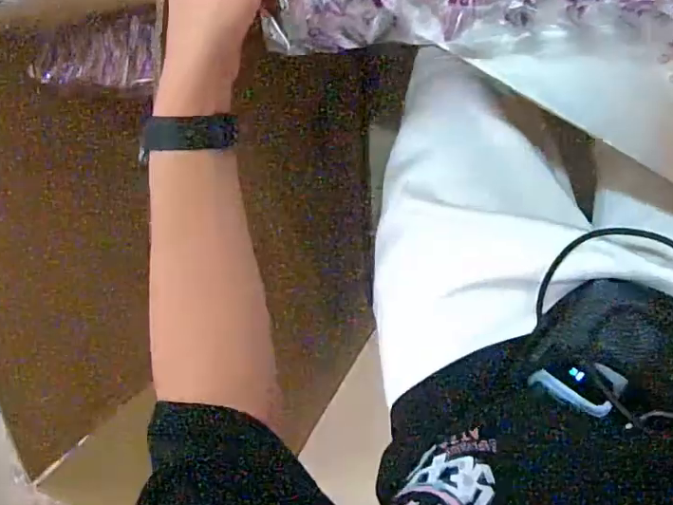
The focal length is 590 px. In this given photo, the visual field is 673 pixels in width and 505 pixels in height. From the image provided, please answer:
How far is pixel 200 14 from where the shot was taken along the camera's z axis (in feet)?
1.025

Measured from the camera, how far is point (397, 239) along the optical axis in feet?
1.664

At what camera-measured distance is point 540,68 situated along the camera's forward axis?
35.3 cm

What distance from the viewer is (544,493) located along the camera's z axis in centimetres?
32.3

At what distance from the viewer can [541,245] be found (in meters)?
0.450

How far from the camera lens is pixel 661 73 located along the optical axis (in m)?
0.323

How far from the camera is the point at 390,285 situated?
19.99 inches
